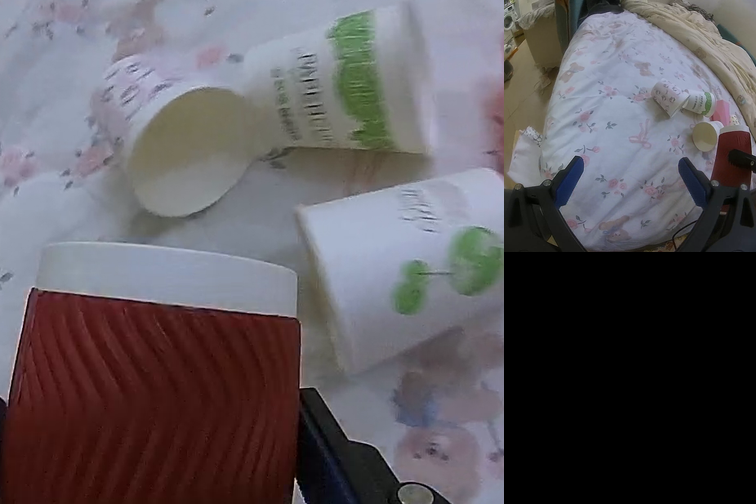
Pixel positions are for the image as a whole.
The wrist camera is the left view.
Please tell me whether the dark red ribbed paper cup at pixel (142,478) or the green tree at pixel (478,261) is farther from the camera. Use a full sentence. From the camera's viewpoint, the farther of the dark red ribbed paper cup at pixel (142,478) and the green tree at pixel (478,261) is the green tree.
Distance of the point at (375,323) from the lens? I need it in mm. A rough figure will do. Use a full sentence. Seen from the camera, the point at (375,323) lies at a depth of 163 mm.
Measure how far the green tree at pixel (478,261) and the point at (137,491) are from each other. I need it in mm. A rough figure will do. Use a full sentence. A straight line from the green tree at pixel (478,261) to the point at (137,491) would be 137 mm long.
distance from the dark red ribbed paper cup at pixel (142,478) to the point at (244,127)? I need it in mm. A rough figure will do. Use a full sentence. The distance from the dark red ribbed paper cup at pixel (142,478) to the point at (244,127) is 189 mm.
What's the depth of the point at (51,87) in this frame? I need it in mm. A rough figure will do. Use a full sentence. Judging by eye, the point at (51,87) is 333 mm from the camera.
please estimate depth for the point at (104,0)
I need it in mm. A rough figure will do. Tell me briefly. The scene depth at the point at (104,0) is 347 mm.
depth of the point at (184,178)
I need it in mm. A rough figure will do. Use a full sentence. Relative to the camera, the point at (184,178) sits at a depth of 249 mm.
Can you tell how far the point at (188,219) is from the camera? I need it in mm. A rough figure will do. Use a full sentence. Looking through the camera, the point at (188,219) is about 265 mm away.
